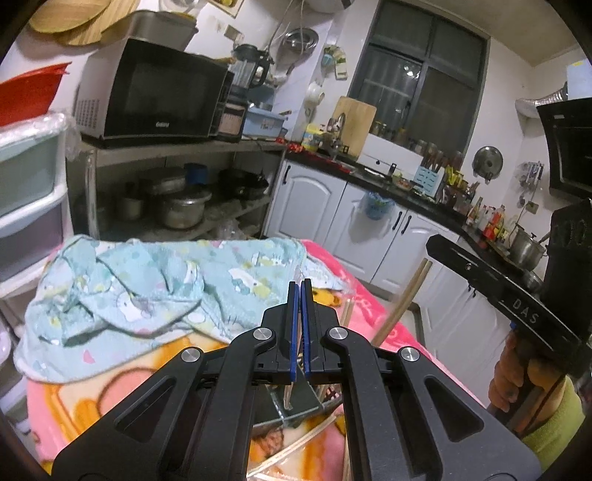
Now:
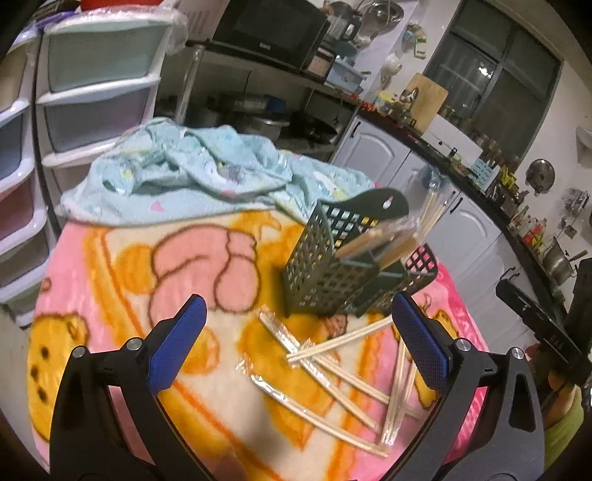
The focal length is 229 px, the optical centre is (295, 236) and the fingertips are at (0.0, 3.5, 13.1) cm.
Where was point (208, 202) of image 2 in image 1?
[128, 343]
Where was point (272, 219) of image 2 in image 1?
[192, 345]
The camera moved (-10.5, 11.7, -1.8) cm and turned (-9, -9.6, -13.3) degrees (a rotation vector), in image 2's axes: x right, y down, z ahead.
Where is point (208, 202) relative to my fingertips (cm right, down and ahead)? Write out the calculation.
Match in image 1: (128, 343)
Lens distortion: too large to triangulate
Depth ≈ 33.4 cm
Right of the camera ≈ -13.5 cm
Down from the camera ≈ -5.2 cm
From the fingertips = (right, down, depth) - fingertips = (-13.5, -5.2, 33.4) - (0.0, 3.5, 13.1) = (-13.5, -8.7, 20.3) cm
Between the fingers? no
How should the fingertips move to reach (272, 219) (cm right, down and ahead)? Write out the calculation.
Match in image 1: (192, 345)
Lens distortion: too large to triangulate
Depth ≈ 37.8 cm
Right of the camera = (x - centre x) · depth / focal length = (272 - 295) · 37.8 / 229 = -3.8 cm
Down from the camera = (y - centre y) · depth / focal length = (219 - 236) · 37.8 / 229 = -2.8 cm
From the fingertips = (right, down, depth) - fingertips = (-3.8, -2.8, 37.8) - (0.0, 3.5, 13.1) = (-3.8, -6.3, 24.7) cm
Between the fingers? no
